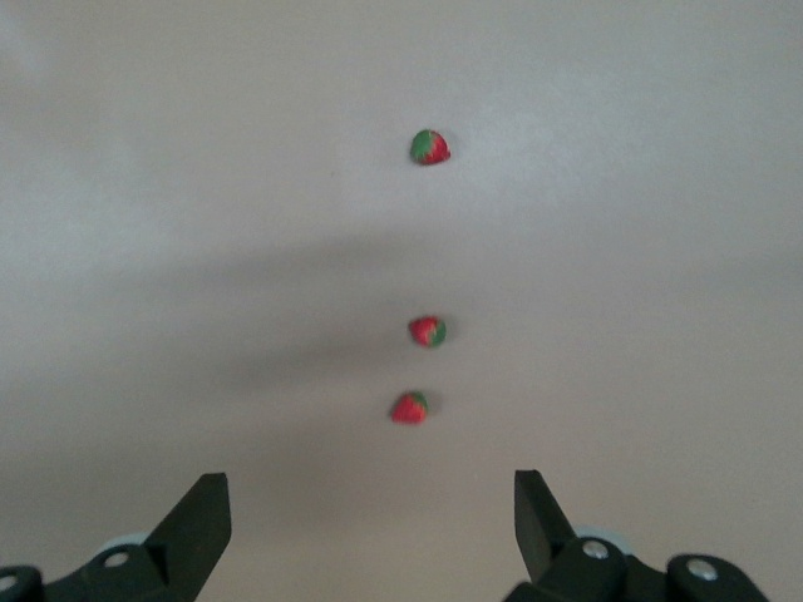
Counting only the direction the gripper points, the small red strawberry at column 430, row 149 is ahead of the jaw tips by 30.1 cm.
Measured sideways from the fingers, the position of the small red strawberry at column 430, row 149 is 3.8 cm to the right.
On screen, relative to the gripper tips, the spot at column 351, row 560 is lower.
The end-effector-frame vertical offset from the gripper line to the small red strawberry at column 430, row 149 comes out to 16.6 cm up.
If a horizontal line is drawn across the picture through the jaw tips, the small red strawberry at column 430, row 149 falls above it.
